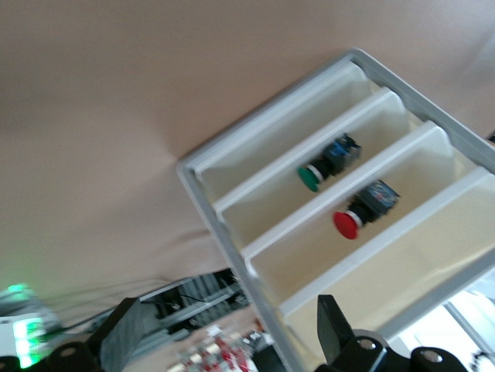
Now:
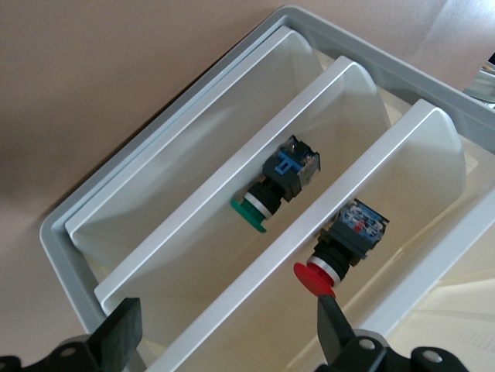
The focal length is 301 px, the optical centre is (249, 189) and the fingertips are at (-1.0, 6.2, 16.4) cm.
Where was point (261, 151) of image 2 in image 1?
[323, 139]
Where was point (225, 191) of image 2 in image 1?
[298, 159]
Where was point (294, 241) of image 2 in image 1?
[336, 193]
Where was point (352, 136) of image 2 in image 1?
[385, 139]
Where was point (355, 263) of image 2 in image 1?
[373, 220]
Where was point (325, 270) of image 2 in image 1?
[353, 218]
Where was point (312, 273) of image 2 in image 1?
[345, 218]
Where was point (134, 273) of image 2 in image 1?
[236, 200]
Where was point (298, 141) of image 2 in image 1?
[348, 136]
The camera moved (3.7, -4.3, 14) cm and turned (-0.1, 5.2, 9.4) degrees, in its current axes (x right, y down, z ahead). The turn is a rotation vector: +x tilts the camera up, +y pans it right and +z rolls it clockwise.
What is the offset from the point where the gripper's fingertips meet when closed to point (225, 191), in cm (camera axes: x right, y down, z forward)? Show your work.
In image 1: (298, 159)
Lens distortion: small
Without the rotation = (298, 159) rotated by (0.1, -5.2, -9.4) degrees = (265, 153)
Shift in x = 265 − 225 = 40 px
Pixels from centre = 265 − 249 = 16 px
Depth = (focal length × move right − pixels from centre × move ahead) / shift = (301 × 3.7 − 16 × 14) / 40 = (1113.7 − 224) / 40 = 889.7 / 40 = 22.2 cm
Right of the camera = (x − centre x) × depth / focal length = (225 − 249) × 22.2 / 301 = -1.8 cm
Down from the camera = (y − centre y) × depth / focal length = (191 − 189) × 22.2 / 301 = 0.1 cm
Offset = (right, down, depth) − fingertips = (-1.8, 0.1, 22.2) − (-1.0, 6.2, 16.4) = (-0.8, -6.1, 5.8) cm
If I closed now, would that point be between the fingertips? no
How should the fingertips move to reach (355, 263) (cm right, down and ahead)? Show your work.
In image 1: (373, 220)
Lens distortion: small
Without the rotation = (373, 220) rotated by (0.1, -5.2, -9.4) degrees = (345, 201)
Shift in y = 201 − 263 = -62 px
Pixels from centre = 201 − 189 = 12 px
Depth = (focal length × move down − pixels from centre × move ahead) / shift = (301 × (-4.3) − 12 × 14) / (-62) = (-1294.3 − 168) / (-62) = -1462.3 / (-62) = 23.6 cm
Right of the camera = (x − centre x) × depth / focal length = (355 − 249) × 23.6 / 301 = 8.3 cm
Down from the camera = (y − centre y) × depth / focal length = (263 − 189) × 23.6 / 301 = 5.8 cm
Offset = (right, down, depth) − fingertips = (8.3, 5.8, 23.6) − (-1.0, 6.2, 16.4) = (9.3, -0.4, 7.2) cm
If I closed now, would that point be between the fingertips? no
